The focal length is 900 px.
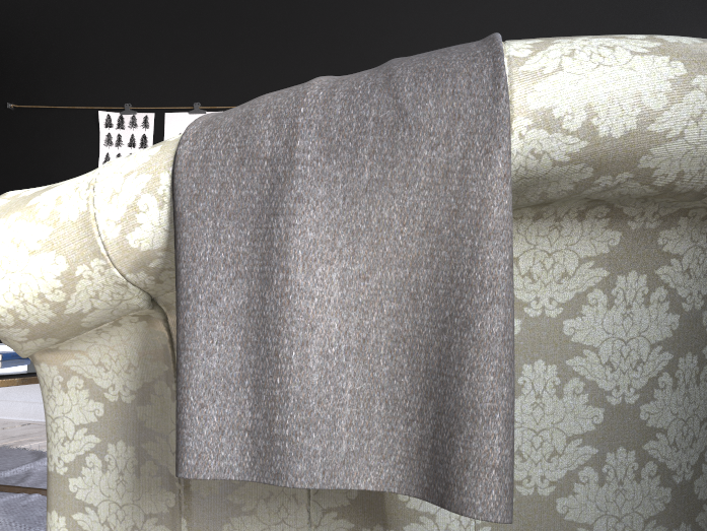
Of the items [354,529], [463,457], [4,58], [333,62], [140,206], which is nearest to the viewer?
[463,457]

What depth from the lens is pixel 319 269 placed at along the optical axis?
3.34 feet

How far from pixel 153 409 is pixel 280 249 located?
0.42 metres

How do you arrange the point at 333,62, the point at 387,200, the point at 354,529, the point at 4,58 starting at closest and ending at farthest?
the point at 387,200 < the point at 354,529 < the point at 333,62 < the point at 4,58

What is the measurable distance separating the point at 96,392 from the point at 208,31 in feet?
16.1

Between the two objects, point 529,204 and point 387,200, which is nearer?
point 387,200

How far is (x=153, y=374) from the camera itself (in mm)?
1290

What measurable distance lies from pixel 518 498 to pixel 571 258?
32cm

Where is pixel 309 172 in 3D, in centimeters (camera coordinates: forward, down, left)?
(103, -11, 5)

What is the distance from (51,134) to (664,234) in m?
5.63

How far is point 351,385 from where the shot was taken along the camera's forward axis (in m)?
1.02

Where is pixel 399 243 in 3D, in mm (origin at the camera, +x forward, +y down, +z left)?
(1016, -25, -52)

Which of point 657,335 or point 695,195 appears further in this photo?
point 657,335

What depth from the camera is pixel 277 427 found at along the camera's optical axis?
39.2 inches

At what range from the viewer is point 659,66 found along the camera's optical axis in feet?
3.32

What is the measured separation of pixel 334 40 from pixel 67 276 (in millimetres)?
4727

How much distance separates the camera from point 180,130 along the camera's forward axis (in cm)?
590

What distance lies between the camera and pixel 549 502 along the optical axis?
118cm

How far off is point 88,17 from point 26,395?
2.59m

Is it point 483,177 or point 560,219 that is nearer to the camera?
point 483,177

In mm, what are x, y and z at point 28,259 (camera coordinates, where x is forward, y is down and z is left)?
(1143, -8, 412)

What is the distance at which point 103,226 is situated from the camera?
111 centimetres

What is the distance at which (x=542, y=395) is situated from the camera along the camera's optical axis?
119 cm
